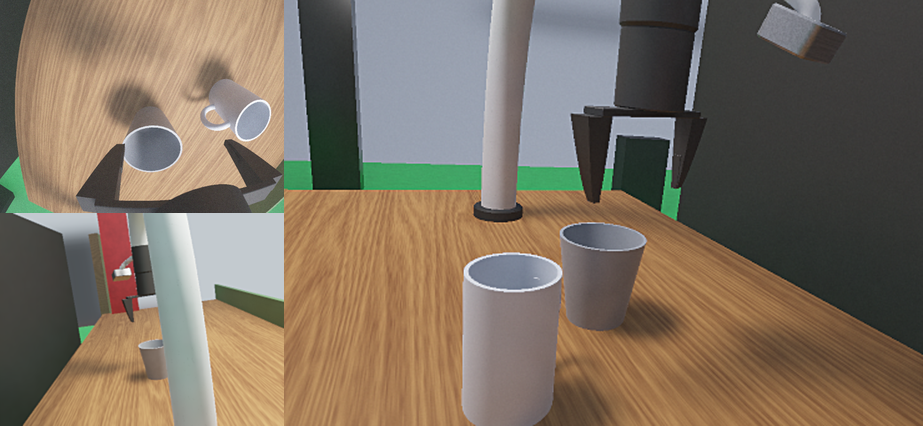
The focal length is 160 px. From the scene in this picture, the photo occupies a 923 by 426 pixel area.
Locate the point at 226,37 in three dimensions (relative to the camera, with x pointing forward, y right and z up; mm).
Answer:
(246, 156, 126)

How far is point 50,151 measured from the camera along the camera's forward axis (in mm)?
360

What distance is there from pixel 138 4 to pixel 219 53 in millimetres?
170

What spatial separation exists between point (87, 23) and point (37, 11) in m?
0.11

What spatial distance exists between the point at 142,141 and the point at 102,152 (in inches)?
4.47

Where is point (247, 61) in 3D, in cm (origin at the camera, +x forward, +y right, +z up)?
(26.2, 21.1, 8.9)

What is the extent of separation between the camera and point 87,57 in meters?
0.27

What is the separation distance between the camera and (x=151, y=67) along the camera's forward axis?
273mm

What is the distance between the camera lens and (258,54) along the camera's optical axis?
25.5 cm

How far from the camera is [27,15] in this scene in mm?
224

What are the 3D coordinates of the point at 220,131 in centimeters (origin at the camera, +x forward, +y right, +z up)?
(32.8, 17.7, -5.8)

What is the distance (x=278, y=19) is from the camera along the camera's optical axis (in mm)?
218

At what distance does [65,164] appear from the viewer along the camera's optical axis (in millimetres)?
376

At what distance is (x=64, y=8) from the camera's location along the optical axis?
226 mm

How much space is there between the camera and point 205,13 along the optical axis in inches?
9.06

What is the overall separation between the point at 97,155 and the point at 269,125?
0.45 m
